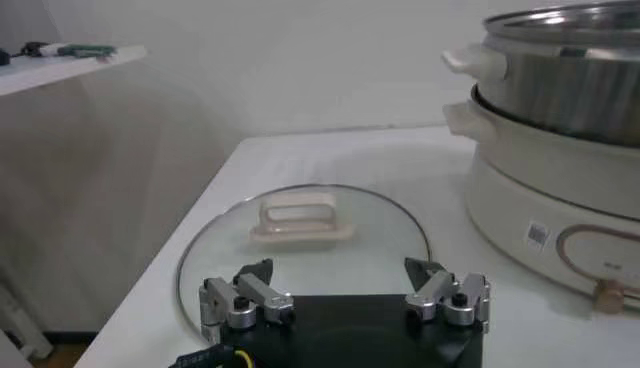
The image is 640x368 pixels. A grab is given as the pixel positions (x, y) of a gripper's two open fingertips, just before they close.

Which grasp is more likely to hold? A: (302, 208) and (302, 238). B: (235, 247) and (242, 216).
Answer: A

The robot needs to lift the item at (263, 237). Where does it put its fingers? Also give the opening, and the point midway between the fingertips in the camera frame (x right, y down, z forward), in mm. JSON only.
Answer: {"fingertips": [[295, 242], [339, 205]], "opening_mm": 78, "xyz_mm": [-4, 38, 355]}

